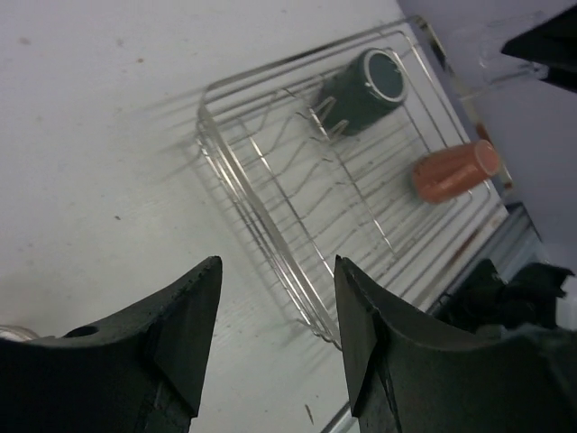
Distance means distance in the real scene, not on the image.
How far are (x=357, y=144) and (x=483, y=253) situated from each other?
33.2cm

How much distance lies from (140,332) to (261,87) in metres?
0.457

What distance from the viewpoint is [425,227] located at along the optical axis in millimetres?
591

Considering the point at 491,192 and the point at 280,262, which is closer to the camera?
the point at 280,262

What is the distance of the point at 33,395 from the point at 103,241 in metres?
0.346

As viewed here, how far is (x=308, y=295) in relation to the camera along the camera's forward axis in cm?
33.6

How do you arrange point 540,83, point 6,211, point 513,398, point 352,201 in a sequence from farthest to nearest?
point 540,83
point 352,201
point 6,211
point 513,398

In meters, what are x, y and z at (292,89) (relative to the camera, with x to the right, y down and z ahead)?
(-0.002, -0.188, 0.508)

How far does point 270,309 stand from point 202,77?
0.992 feet

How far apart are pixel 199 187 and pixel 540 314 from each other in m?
0.475

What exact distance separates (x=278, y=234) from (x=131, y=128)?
208 millimetres

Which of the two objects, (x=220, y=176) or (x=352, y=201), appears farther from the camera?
(x=352, y=201)

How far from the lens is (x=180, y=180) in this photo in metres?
0.403

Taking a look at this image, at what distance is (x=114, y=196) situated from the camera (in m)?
0.365

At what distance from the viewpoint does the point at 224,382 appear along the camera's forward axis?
384 millimetres

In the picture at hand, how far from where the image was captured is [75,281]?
0.333m

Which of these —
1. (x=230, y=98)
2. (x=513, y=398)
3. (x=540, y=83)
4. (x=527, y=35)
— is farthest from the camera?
(x=540, y=83)

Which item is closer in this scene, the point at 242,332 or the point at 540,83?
the point at 242,332

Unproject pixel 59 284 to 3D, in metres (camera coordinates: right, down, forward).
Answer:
(-0.221, 0.061, 0.326)

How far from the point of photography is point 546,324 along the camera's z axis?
0.462 metres

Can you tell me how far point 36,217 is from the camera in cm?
32.8

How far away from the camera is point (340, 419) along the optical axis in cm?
44.1

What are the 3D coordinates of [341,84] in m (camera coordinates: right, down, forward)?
(0.061, -0.174, 0.452)
